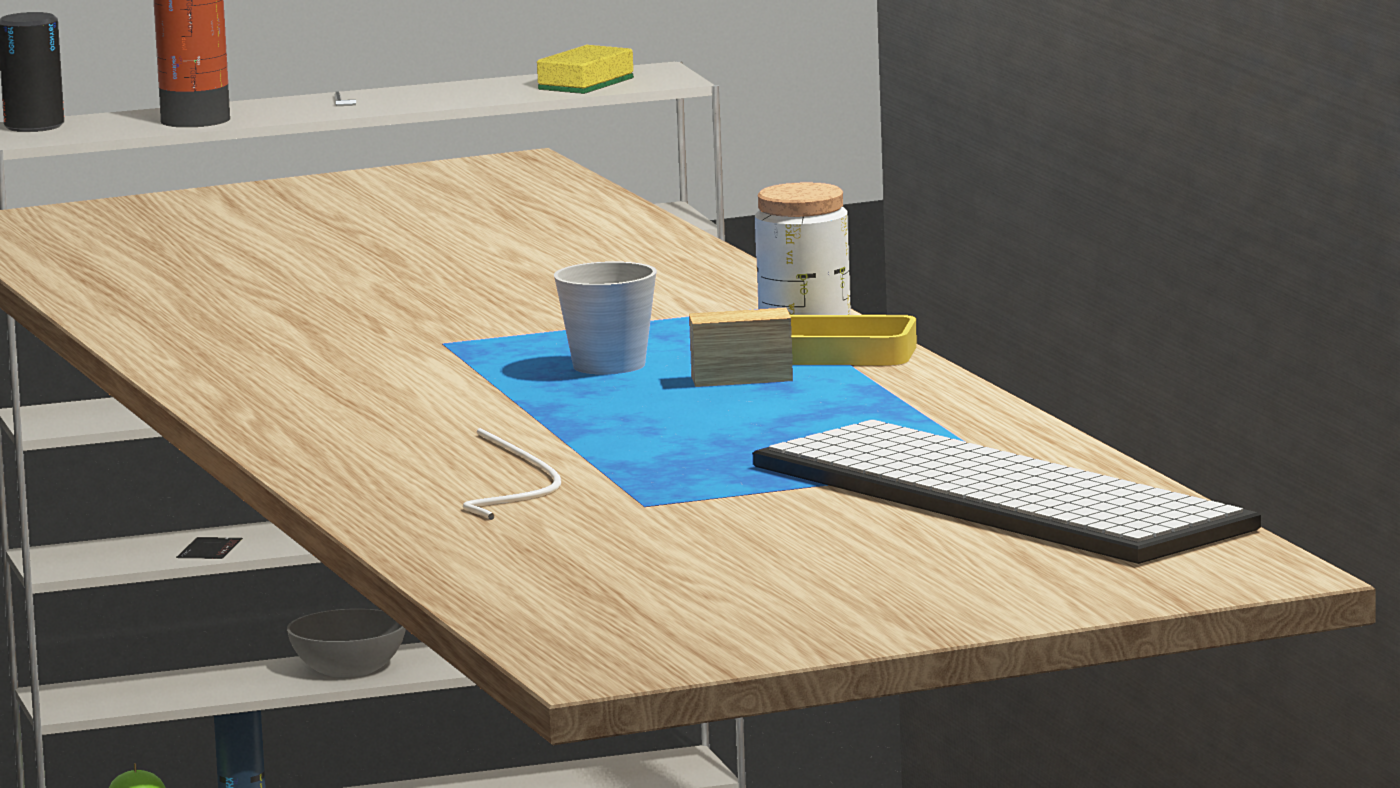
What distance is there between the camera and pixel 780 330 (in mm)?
5242

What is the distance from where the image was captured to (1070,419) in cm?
600.0

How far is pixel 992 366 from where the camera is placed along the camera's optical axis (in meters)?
6.17

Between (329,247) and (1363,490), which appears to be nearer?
(1363,490)

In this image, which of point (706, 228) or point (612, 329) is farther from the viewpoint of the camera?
point (706, 228)

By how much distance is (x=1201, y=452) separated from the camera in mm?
5723

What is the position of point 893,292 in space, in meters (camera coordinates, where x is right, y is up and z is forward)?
(0.197, 0.103, 6.391)

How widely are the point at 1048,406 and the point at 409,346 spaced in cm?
85.1

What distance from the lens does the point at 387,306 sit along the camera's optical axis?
5583mm

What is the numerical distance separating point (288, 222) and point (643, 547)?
1.26m

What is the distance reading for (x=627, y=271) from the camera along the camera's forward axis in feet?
17.54

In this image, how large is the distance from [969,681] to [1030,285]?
63.17 inches

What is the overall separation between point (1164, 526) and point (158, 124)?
238.1cm

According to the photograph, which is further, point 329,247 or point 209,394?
point 329,247

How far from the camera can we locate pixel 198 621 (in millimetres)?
7918

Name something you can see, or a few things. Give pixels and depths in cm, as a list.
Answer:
- jar (802, 249): 537.6 cm

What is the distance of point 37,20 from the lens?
681.7cm

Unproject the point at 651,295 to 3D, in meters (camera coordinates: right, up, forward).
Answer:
(-0.041, 0.083, 5.304)
